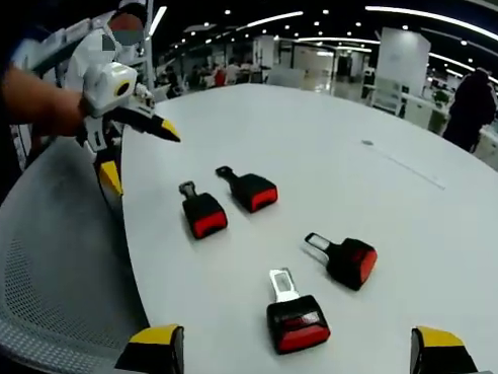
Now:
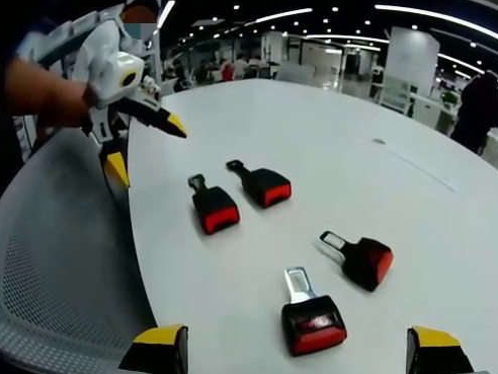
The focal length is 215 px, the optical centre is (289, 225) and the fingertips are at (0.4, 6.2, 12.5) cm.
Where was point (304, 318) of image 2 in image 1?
[289, 317]
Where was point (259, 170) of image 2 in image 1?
[247, 176]
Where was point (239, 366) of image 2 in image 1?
[228, 365]
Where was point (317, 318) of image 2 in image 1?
[302, 317]
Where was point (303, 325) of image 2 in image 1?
[287, 324]
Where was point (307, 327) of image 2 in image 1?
[291, 326]
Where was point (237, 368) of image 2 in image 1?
[227, 367]
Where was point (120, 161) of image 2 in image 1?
[114, 170]
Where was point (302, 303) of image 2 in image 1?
[286, 303]
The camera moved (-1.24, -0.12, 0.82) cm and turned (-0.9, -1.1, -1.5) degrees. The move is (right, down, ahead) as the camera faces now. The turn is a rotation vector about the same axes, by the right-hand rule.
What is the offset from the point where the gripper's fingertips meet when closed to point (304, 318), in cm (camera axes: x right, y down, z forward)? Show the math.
Same point in image 1: (289, 317)
Lens distortion: too large to triangulate
Depth ≈ 17.0 cm
Right of the camera ≈ 1.3 cm
Down from the camera ≈ 7.8 cm
Offset = (right, down, depth) − fingertips = (1.3, 7.8, 17.0) − (0.4, 6.2, 12.5) = (0.9, 1.6, 4.5) cm
Is that point where the fingertips would close? no
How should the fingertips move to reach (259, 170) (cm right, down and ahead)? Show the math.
Same point in image 1: (247, 176)
Lens distortion: small
Without the rotation = (247, 176) rotated by (0.9, 1.1, 1.5) degrees = (252, 172)
Disparity in x = 252 − 259 = -7 px, too small to triangulate
Depth ≈ 33.4 cm
Right of the camera ≈ -4.8 cm
Down from the camera ≈ -8.8 cm
Offset = (right, down, depth) − fingertips = (-4.8, -8.8, 33.4) − (0.4, 6.2, 12.5) = (-5.2, -15.0, 20.9) cm
Is that point where the fingertips would close? no
